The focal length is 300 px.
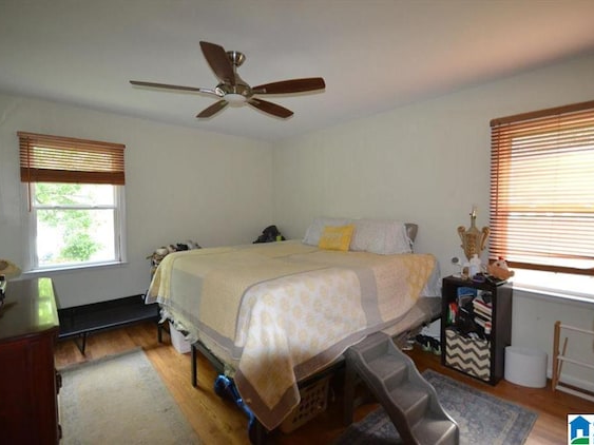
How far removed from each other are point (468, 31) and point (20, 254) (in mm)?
4045

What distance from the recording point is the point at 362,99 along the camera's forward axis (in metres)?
2.92

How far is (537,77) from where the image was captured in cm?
226

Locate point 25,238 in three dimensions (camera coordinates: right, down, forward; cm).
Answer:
(-253, 15, 294)

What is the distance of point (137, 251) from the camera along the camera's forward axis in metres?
3.60

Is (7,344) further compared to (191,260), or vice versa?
(191,260)

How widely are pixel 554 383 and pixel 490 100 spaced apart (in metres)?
2.25

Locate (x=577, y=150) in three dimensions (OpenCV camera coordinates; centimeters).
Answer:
(202, -52, 208)

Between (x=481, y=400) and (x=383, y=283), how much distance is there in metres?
1.01

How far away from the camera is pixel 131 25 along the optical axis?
1.79 meters

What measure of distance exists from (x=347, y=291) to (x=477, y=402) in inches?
46.3

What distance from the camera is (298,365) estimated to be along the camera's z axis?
5.68 ft

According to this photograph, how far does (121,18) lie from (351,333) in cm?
233

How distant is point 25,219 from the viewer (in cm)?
294

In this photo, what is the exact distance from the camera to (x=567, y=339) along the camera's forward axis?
215 centimetres

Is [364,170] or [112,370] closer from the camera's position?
[112,370]

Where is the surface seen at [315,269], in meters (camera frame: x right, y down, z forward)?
(0.14, 0.34, 2.19)

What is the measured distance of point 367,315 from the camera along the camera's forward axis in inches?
83.6

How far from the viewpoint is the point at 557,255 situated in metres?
2.19

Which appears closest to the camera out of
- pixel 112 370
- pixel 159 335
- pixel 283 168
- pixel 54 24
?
pixel 54 24

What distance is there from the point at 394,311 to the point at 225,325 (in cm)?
128

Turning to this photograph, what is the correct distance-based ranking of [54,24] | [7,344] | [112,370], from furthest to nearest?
[112,370] > [54,24] > [7,344]

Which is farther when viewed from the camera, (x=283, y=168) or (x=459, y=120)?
(x=283, y=168)
